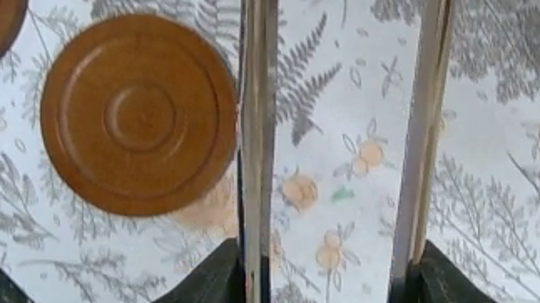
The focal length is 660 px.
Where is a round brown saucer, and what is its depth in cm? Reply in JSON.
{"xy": [139, 102], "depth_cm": 35.4}
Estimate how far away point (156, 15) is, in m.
0.35
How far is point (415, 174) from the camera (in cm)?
34.6
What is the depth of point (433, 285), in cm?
11.2
